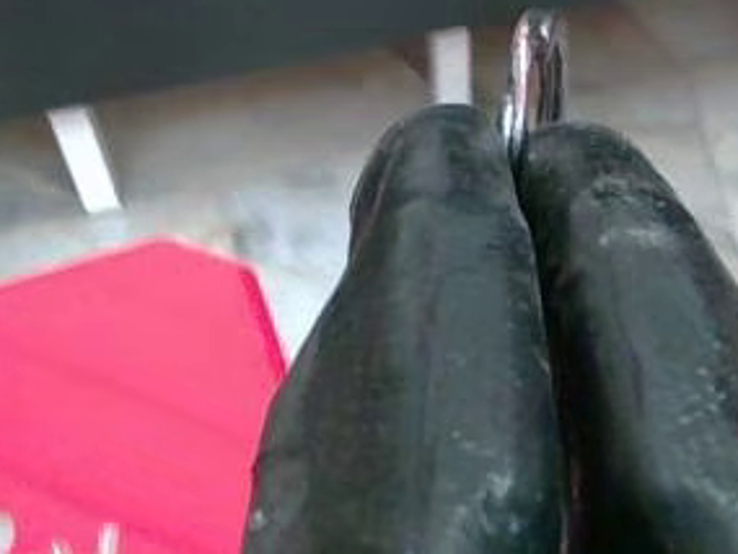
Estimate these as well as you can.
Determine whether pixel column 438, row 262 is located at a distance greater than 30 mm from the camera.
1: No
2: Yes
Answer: 2
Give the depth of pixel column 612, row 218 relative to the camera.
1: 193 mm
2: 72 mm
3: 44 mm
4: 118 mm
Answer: 2
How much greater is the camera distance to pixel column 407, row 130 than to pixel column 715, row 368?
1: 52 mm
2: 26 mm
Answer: 2
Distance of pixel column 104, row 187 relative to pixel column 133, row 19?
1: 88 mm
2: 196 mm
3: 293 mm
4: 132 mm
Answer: 3
